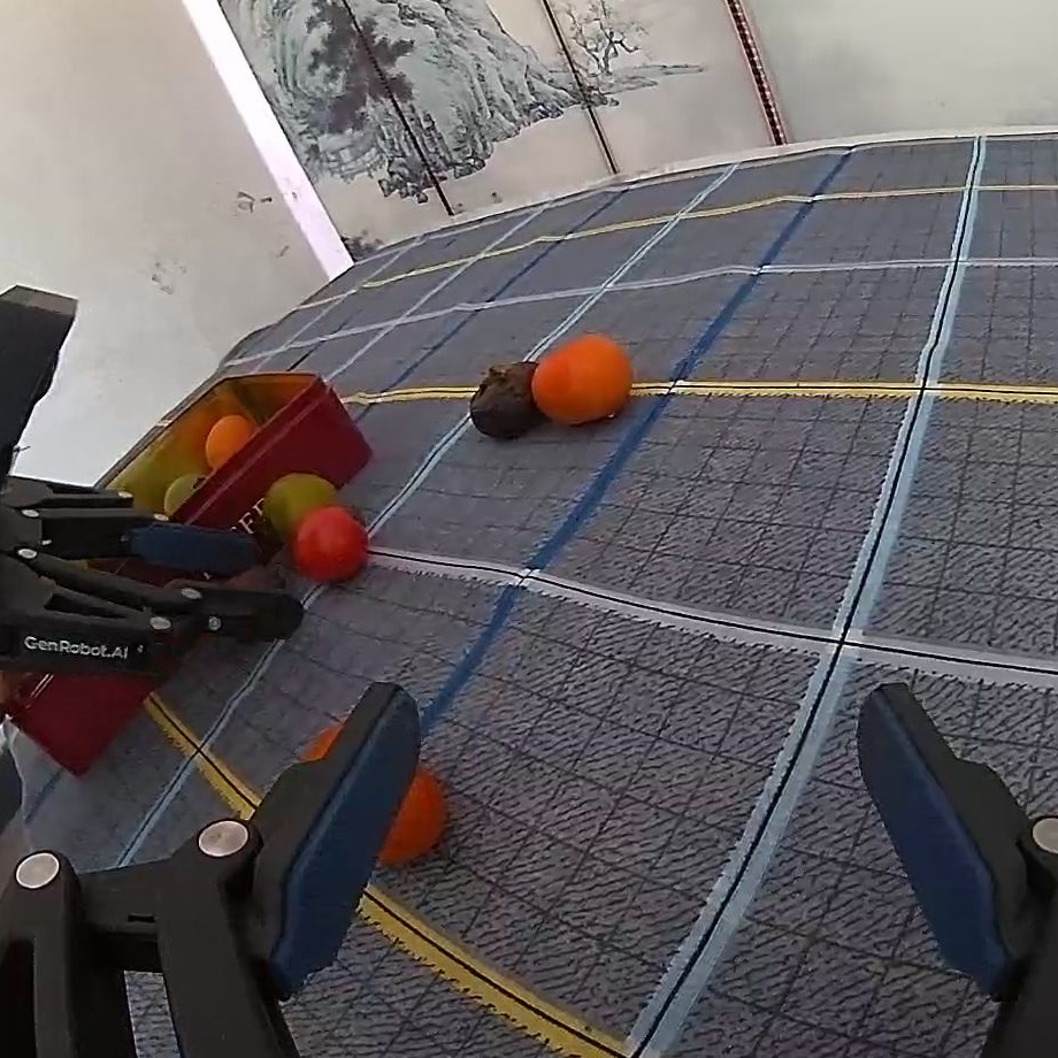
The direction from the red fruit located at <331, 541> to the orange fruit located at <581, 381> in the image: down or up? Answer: up
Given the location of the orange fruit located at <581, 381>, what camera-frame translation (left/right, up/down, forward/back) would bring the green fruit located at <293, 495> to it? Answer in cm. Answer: right: 12.7 centimetres / up: 4.4 centimetres / back: 1.0 centimetres
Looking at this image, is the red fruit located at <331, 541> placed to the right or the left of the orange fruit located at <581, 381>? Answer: left
